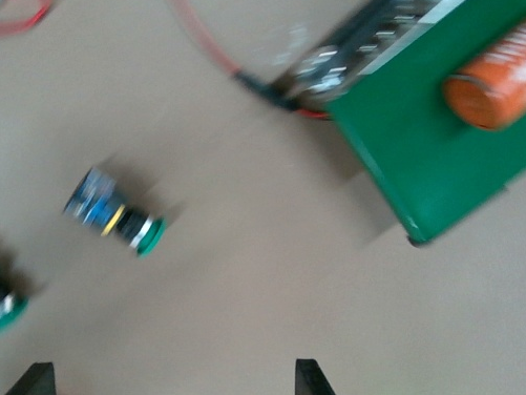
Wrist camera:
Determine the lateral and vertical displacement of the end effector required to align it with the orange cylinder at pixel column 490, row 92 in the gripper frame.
right by 196 millimetres / up by 133 millimetres
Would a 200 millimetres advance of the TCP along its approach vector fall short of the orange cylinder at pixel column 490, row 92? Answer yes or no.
no
